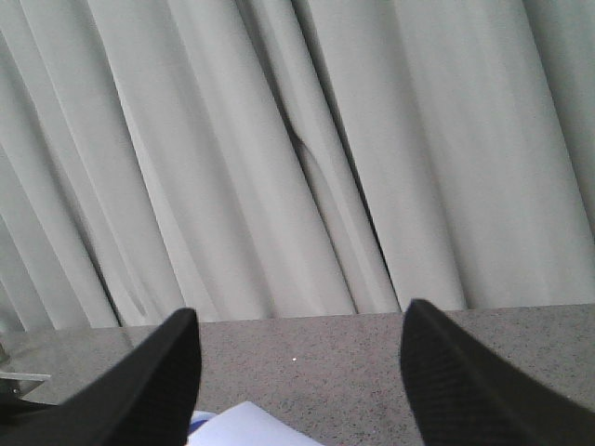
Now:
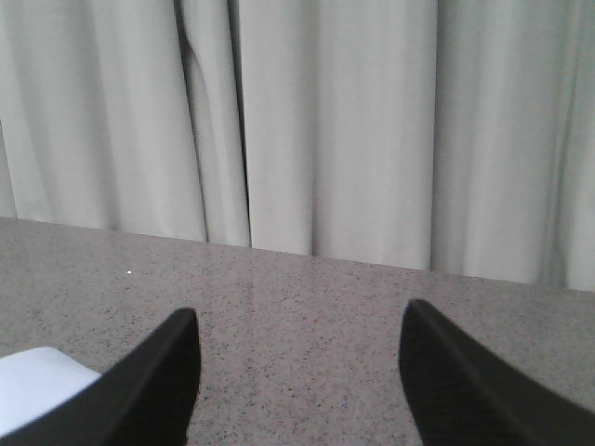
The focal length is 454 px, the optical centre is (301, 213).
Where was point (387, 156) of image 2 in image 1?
[522, 190]
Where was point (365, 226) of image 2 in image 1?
[519, 267]
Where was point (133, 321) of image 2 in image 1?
[309, 411]
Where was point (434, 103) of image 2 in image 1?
[560, 123]
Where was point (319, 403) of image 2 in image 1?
out of view
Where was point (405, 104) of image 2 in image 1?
[527, 134]
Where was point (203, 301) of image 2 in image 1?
[369, 380]
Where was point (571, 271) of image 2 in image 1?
out of view
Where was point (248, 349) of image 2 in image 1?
hidden
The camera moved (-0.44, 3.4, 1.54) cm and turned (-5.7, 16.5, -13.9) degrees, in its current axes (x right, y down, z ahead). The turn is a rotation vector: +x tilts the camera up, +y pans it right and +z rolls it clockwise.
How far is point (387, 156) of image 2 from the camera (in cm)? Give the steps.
Same point in image 1: (522, 190)
Lens distortion: small
Corrected for the turn = (522, 190) rotated by (5.7, -16.5, 13.9) degrees = (383, 183)
Shift in y = 183 - 156 = 27 px
Pixels from centre = 183 - 213 = -30 px
Depth = (focal length * move down - pixels from centre * move ahead) / shift = (454 * 3.4 - (-30) * 1.54) / 27 = (1543.6 - (-46.2)) / 27 = 1589.8 / 27 = 58.9 cm
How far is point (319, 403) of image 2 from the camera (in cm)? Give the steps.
Same point in image 1: out of view, so can't triangulate
Depth: about 39.1 cm
